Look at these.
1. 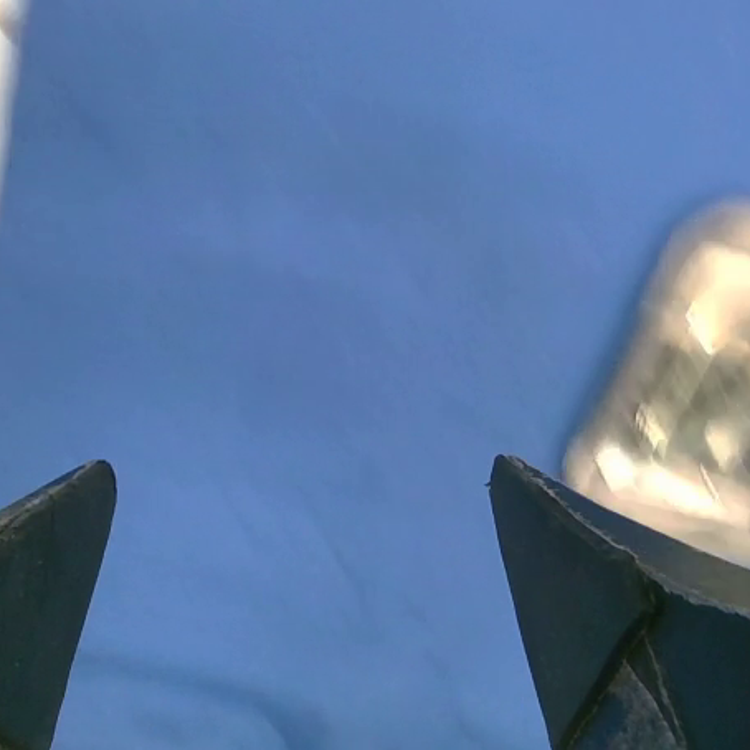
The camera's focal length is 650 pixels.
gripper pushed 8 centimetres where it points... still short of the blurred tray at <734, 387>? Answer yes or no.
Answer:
Yes
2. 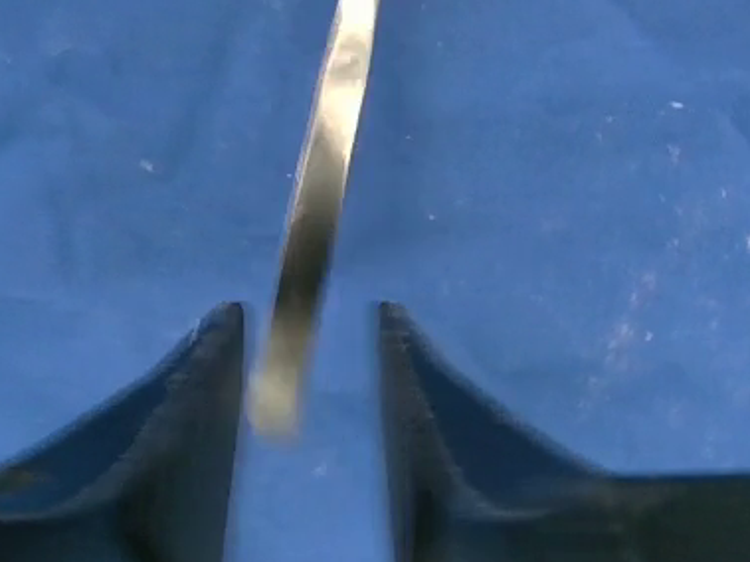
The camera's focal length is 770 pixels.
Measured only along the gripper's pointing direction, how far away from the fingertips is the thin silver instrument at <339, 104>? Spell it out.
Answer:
Six centimetres
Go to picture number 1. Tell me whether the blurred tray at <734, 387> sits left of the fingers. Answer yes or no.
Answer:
No
